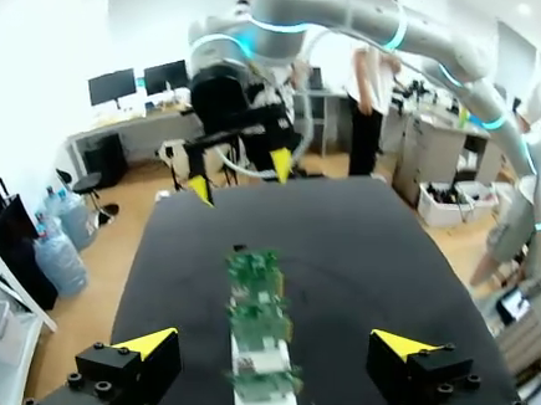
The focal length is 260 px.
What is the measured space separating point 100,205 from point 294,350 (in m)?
2.45

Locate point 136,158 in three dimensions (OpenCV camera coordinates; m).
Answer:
(-1.674, -0.599, 2.958)

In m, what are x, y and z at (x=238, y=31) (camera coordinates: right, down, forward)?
(-0.054, -0.294, 0.374)

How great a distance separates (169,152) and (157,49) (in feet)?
5.81

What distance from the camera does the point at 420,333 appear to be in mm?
342

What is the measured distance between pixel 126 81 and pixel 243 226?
2684 mm

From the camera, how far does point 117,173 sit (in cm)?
263.0

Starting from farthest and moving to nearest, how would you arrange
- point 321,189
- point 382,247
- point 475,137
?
1. point 475,137
2. point 321,189
3. point 382,247

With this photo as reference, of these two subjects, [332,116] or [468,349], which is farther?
[332,116]

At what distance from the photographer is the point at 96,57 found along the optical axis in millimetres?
2225

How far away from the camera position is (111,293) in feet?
4.29

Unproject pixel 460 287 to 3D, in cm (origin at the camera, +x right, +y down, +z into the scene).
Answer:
(39.0, 15.9, 41.0)

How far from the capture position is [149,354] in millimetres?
72

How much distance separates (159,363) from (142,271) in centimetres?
47.4

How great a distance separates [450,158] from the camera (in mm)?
1717

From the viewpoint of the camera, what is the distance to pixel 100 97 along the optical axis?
7.607 ft

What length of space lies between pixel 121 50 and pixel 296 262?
3144mm

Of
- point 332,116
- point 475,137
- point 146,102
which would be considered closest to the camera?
point 475,137

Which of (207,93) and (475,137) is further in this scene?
(475,137)

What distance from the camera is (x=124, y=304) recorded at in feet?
1.35

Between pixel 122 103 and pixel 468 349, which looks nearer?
pixel 468 349

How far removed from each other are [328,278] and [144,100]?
2.66 metres

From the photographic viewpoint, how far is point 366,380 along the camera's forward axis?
0.29 metres
